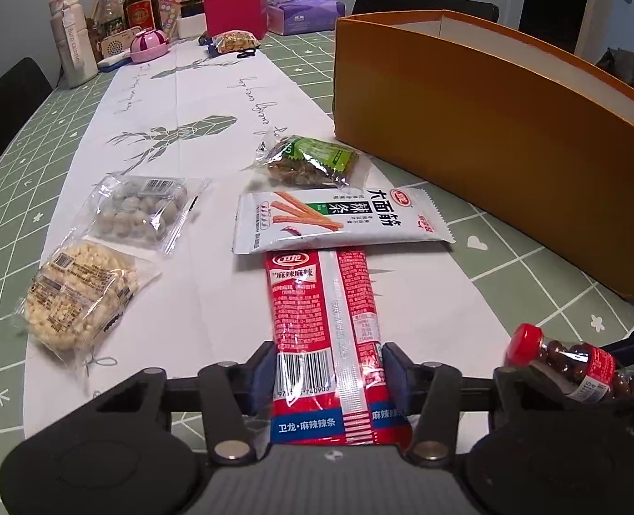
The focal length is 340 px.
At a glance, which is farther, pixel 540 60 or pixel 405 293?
pixel 540 60

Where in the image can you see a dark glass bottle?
[140, 10]

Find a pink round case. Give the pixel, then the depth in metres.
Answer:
(149, 44), 0.550 metres

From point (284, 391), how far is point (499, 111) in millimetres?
207

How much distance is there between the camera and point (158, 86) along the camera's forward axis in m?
0.445

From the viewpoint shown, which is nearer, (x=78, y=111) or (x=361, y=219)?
(x=361, y=219)

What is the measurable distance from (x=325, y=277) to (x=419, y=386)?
92 millimetres

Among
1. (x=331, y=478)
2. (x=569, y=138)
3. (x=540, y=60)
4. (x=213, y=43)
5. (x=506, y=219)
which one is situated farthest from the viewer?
(x=213, y=43)

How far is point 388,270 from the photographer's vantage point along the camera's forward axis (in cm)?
20.0

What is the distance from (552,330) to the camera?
0.550 feet

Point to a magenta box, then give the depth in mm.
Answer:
(235,10), 541 mm

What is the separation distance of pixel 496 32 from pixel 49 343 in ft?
1.647

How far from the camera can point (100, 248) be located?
194mm

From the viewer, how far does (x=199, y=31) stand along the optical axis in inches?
27.53

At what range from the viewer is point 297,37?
0.596 meters

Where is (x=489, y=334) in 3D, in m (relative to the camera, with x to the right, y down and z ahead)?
(0.097, 0.043, 0.169)

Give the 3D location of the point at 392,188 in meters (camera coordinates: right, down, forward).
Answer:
(0.057, -0.054, 0.253)

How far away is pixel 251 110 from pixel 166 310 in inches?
10.16

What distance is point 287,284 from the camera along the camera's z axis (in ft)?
0.604

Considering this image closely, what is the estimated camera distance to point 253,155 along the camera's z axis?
28.7 cm
